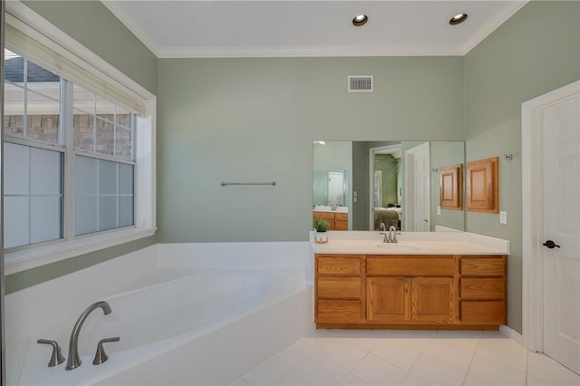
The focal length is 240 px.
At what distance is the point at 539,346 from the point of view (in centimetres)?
188

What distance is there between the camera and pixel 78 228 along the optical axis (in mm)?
1896

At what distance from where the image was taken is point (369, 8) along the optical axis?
81.0 inches

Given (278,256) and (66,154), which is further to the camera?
(278,256)

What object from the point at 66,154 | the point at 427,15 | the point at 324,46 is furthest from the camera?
the point at 324,46

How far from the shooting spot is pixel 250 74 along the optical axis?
266cm

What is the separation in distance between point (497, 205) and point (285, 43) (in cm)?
259

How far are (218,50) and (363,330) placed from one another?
3138mm

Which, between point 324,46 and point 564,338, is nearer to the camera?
point 564,338

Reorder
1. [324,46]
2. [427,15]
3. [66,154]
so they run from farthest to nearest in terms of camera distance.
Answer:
[324,46] > [427,15] > [66,154]

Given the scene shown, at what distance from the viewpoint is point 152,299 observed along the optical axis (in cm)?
201

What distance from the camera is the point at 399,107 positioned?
2668 mm

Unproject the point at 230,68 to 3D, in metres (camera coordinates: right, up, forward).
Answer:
(-0.65, 1.36, 2.66)

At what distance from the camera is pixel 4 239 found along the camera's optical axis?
1425mm

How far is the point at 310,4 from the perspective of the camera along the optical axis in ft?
6.62

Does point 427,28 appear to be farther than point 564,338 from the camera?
Yes

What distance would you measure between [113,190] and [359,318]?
2.51 meters

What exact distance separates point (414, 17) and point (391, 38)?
30 cm

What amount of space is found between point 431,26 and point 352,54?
75 cm

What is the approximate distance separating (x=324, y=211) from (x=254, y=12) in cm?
198

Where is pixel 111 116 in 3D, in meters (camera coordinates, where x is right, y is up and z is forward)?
(-1.67, 0.72, 2.28)

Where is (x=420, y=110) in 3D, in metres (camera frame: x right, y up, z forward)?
(1.42, 0.90, 2.66)

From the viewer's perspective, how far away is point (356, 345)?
1.98 metres
